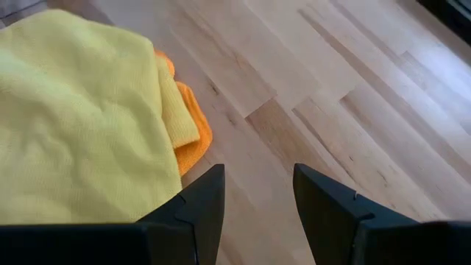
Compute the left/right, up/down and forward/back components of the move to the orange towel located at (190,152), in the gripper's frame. Go 0.053 meters left, 0.029 meters down and 0.086 meters forward.
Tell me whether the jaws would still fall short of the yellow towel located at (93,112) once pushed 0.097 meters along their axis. no
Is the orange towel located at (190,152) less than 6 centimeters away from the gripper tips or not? no
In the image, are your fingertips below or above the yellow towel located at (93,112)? The fingertips appear below the yellow towel located at (93,112) in the image.
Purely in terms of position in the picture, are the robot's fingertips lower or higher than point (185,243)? In the picture, the robot's fingertips appear higher than point (185,243).
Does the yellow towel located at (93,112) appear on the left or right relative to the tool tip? For the yellow towel located at (93,112), it's left.
